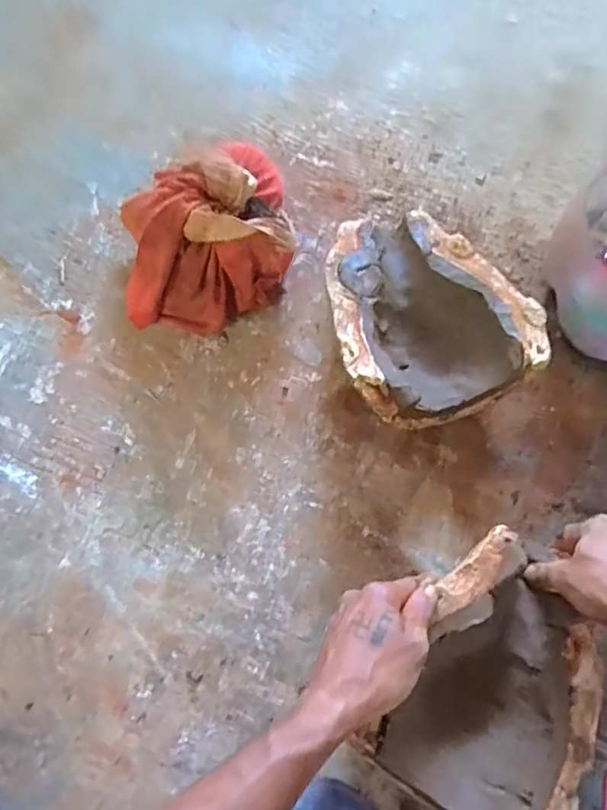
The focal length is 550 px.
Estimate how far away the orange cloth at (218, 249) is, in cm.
58.1
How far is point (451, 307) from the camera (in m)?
0.527
